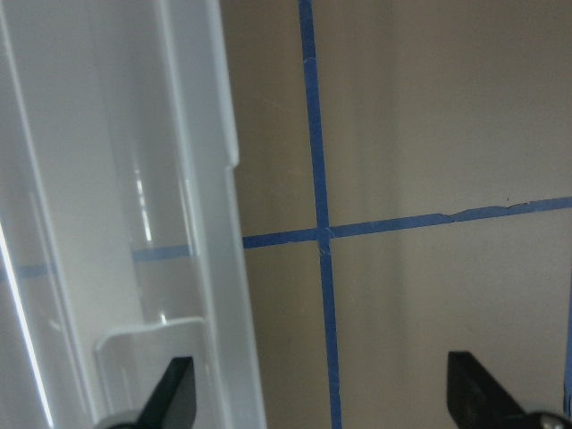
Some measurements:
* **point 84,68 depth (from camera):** 11.4 inches
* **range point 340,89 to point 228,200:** 4.8 inches
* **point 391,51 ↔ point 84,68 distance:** 8.8 inches
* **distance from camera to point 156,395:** 4.7 inches
